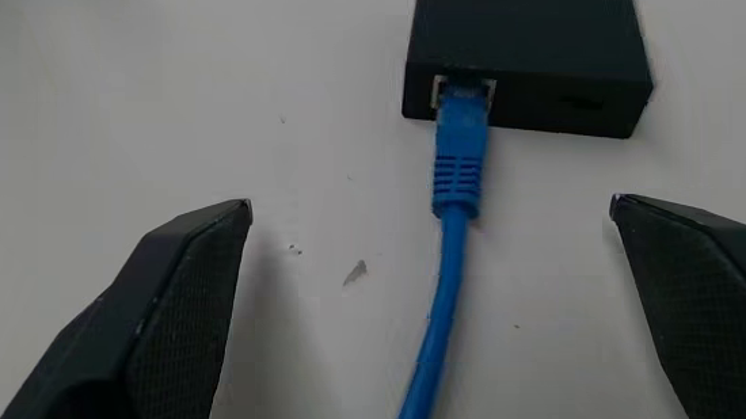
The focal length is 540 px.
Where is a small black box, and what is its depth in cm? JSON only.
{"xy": [564, 75], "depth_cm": 12.0}
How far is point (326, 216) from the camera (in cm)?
12.0
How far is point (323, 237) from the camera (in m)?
0.12
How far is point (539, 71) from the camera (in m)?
0.12
